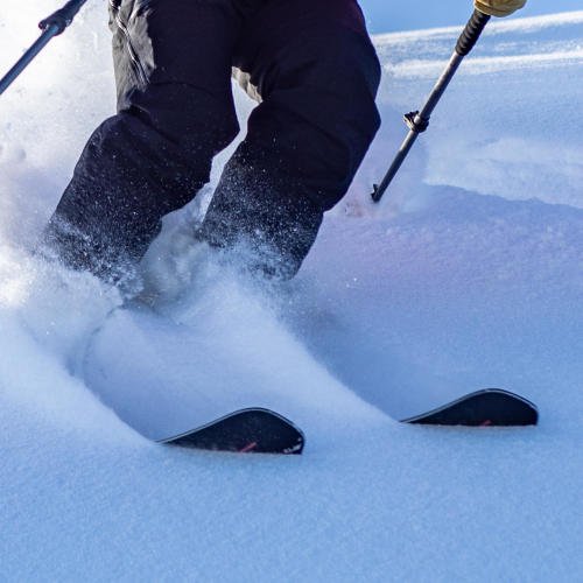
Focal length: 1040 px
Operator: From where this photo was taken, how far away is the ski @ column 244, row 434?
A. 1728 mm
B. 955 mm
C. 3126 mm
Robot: A.
